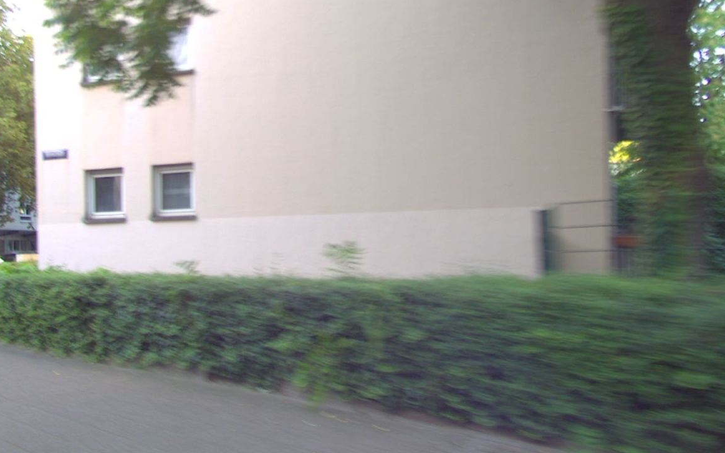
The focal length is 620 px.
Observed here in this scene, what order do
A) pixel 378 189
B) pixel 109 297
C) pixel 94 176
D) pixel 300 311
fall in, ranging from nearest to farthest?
pixel 300 311
pixel 109 297
pixel 378 189
pixel 94 176

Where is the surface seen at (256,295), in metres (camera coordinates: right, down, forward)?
(-1.05, 0.66, 6.03)

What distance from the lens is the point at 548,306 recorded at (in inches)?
168

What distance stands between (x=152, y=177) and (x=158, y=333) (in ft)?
19.3

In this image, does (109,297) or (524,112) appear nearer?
(109,297)

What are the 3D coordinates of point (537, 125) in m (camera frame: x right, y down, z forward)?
(2.78, -1.57, 10.37)

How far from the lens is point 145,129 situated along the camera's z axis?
12.0 metres

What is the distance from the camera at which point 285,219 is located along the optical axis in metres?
11.3

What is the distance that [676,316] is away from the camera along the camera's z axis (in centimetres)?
400

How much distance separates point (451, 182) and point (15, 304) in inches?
282

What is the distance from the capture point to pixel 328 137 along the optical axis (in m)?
11.2

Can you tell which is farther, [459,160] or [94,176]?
[94,176]

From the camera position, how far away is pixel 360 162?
433 inches

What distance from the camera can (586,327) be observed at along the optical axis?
409cm

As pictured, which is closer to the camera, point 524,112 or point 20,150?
point 524,112

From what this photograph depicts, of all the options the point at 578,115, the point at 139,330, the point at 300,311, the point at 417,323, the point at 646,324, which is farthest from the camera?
the point at 578,115

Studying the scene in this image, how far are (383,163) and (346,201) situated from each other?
2.97 feet

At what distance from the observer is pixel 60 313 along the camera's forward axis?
8114 millimetres

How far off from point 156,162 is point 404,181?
16.2 ft

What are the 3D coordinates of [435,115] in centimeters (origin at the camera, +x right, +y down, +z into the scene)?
(121, -181, 1074)

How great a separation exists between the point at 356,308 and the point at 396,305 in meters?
0.37

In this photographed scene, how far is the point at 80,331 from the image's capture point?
7.88m

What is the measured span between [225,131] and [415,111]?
3.56 meters
